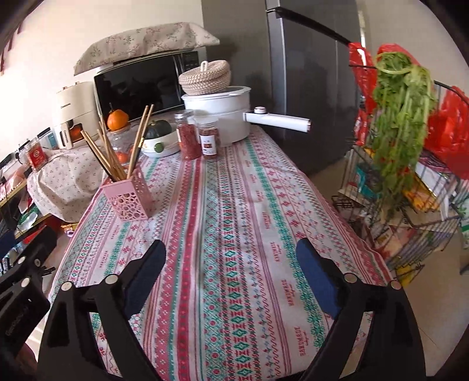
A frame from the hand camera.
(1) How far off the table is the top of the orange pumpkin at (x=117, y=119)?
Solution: about 215 millimetres
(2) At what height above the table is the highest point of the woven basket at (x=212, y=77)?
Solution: about 292 millimetres
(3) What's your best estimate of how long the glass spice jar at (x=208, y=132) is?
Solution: about 123 millimetres
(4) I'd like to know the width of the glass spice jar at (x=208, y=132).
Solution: about 54 millimetres
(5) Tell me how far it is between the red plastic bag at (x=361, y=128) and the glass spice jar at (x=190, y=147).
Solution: about 474 millimetres
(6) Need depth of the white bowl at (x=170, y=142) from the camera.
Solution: about 547 millimetres
